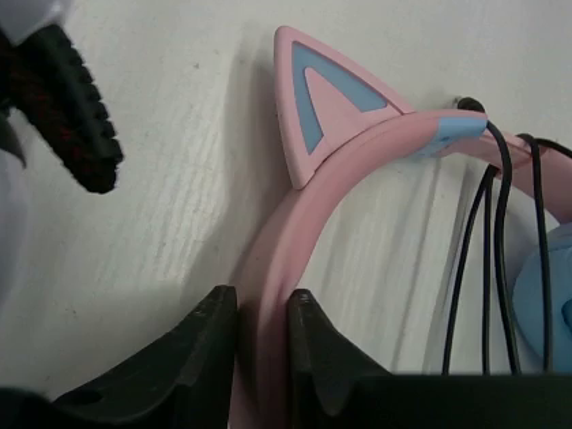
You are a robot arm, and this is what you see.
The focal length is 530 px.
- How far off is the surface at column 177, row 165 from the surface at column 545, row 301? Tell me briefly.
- roughly 15.6 cm
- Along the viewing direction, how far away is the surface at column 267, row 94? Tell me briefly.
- About 17.7 cm from the camera.
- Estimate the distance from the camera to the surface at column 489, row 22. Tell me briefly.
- Close to 24.3 cm.
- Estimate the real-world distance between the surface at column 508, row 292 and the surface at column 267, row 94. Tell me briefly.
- Looks like 13.9 cm.
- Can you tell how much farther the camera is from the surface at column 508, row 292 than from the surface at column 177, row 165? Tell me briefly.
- About 7.5 cm.
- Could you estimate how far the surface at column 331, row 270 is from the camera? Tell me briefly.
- Close to 18.5 cm.
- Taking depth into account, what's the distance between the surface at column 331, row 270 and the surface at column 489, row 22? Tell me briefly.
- Roughly 14.3 cm in a straight line.
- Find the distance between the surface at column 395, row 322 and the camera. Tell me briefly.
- Its depth is about 19.9 cm.
